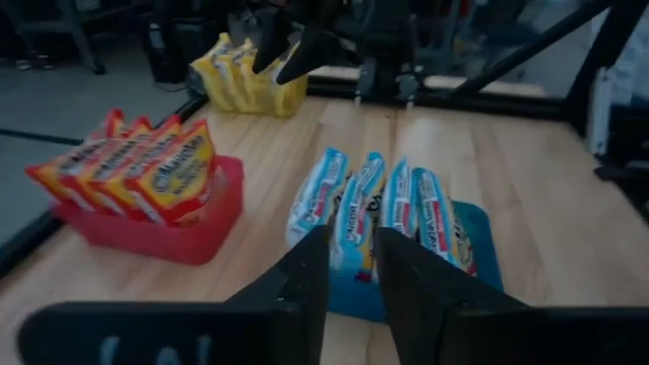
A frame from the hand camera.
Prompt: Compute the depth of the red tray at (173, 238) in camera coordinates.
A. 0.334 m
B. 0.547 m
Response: A

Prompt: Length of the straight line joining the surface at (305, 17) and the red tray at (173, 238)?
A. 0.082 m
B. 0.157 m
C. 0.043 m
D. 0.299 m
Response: D

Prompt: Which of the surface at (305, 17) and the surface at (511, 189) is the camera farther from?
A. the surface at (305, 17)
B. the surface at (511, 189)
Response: B

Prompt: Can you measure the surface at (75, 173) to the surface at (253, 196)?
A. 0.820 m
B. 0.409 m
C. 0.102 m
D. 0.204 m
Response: D

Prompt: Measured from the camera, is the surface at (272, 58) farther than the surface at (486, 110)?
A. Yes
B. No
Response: B

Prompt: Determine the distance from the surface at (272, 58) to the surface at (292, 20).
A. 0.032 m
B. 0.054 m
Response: B

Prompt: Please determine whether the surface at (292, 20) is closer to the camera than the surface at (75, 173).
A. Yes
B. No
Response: B

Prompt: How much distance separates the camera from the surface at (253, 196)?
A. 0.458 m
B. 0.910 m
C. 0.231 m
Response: A

